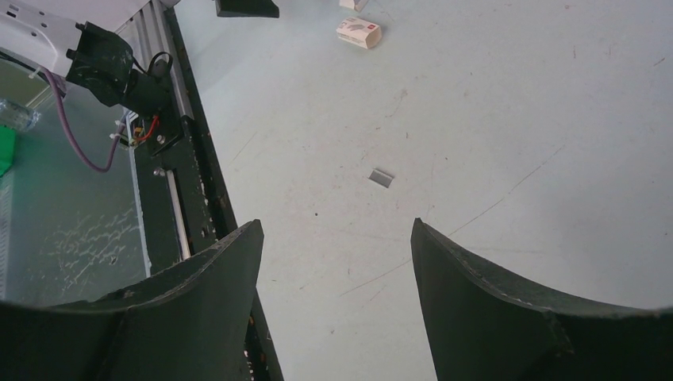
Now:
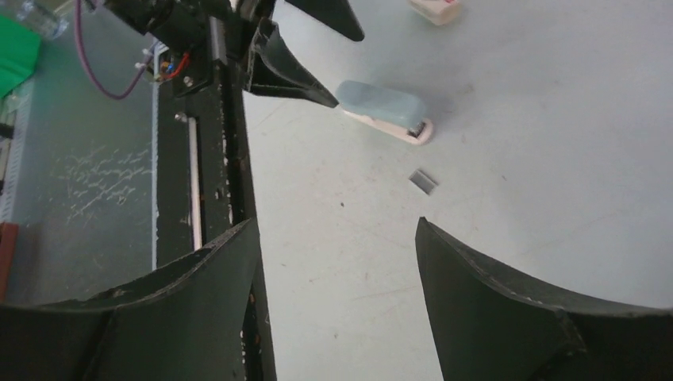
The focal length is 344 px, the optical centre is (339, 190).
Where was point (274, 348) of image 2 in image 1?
[279, 359]
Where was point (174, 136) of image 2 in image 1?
[155, 190]
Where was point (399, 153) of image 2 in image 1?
[356, 159]
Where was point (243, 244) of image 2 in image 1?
on the gripper
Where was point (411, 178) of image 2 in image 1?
[370, 177]
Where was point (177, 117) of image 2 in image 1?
[155, 173]
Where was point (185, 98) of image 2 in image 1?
[160, 155]
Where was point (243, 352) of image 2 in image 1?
[250, 370]
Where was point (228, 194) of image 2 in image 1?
[214, 230]
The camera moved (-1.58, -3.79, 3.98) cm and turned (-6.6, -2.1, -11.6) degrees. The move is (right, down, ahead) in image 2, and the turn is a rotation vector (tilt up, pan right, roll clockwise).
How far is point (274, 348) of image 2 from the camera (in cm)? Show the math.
Same point in image 1: (279, 359)
Lens distortion: small
Corrected for the turn = (279, 359) rotated by (6.6, 2.1, 11.6) degrees = (267, 298)
Parallax in y = 298 - 348 = -50 px
Pixels from centre = 298 - 190 = 108 px
Depth = (focal length * move down - pixels from centre * move ahead) / parallax = (344 * (-3.79) - 108 * 3.98) / (-50) = (-1303.76 - 429.84) / (-50) = -1733.6 / (-50) = 34.7 cm
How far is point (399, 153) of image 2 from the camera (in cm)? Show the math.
Same point in image 1: (356, 159)
Lens distortion: small
Corrected for the turn = (356, 159) rotated by (6.6, 2.1, 11.6) degrees = (379, 124)
Parallax in y = 124 - 153 = -29 px
Pixels from centre = 124 - 190 = -66 px
Depth = (focal length * move down - pixels from centre * move ahead) / parallax = (344 * (-3.79) - (-66) * 3.98) / (-29) = (-1303.76 - (-262.68)) / (-29) = -1041.08 / (-29) = 35.9 cm
